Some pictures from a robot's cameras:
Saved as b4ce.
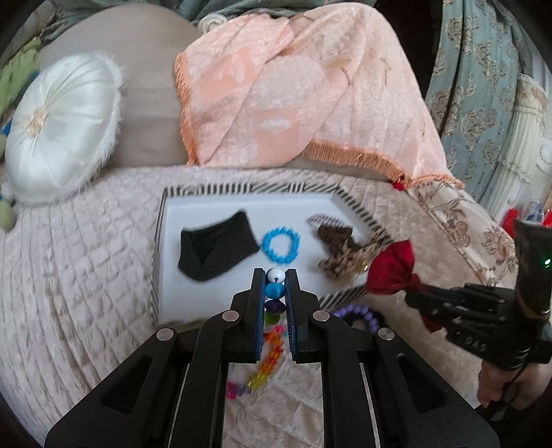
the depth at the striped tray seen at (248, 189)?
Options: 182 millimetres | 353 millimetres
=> 353 millimetres
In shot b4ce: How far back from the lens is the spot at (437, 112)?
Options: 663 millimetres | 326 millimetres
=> 663 millimetres
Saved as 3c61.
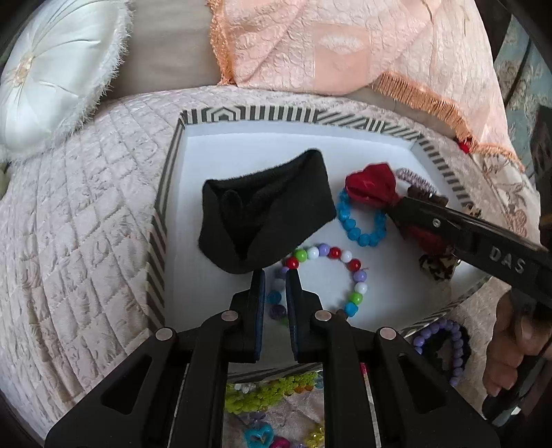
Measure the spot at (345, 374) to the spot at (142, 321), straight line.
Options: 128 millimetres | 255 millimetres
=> 128 millimetres
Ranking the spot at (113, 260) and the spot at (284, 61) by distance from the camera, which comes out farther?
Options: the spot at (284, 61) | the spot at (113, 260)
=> the spot at (284, 61)
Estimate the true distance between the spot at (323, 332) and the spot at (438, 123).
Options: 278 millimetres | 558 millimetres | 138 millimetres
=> 558 millimetres
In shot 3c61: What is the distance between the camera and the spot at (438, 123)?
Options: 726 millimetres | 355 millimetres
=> 355 millimetres
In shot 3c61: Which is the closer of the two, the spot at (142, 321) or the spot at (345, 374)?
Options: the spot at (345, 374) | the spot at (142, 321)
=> the spot at (345, 374)
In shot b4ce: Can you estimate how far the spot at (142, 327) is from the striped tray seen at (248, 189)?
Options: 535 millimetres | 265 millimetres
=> 265 millimetres
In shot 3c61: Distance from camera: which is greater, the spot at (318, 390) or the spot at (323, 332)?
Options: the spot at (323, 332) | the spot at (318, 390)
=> the spot at (318, 390)
